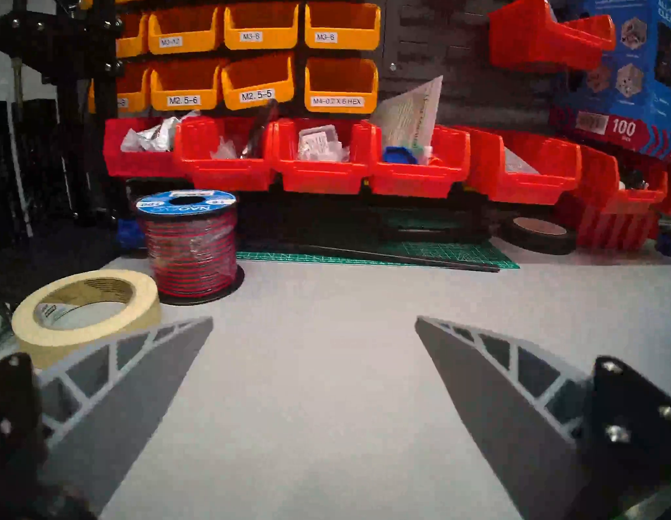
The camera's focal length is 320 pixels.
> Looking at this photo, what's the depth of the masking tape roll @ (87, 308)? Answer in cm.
25 cm
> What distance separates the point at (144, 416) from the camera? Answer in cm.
7 cm
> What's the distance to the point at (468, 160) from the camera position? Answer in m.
0.32 m
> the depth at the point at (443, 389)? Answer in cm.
21 cm
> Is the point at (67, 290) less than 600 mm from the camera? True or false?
true
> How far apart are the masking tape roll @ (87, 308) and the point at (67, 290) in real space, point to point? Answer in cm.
2 cm
